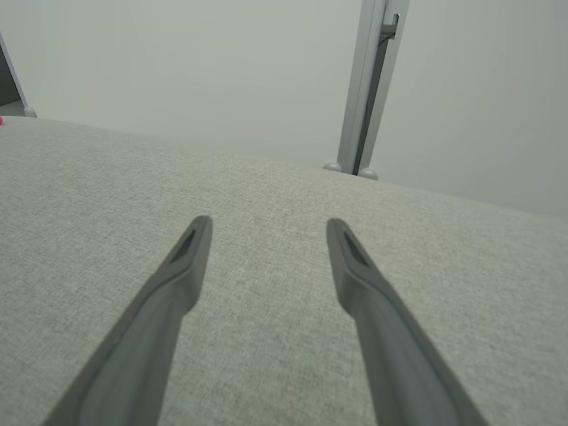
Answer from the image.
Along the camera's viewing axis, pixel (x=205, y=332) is 13.0cm out.
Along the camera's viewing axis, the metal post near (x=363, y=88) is 49.4cm out.
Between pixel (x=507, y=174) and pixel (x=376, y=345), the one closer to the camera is pixel (x=376, y=345).
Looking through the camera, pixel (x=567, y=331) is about 14.5cm away.
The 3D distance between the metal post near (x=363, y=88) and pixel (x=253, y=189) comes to 35.3cm.
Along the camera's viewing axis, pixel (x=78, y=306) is 13.6cm out.
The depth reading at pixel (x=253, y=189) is 24.5cm.
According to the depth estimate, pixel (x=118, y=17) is 57.4cm from the camera.
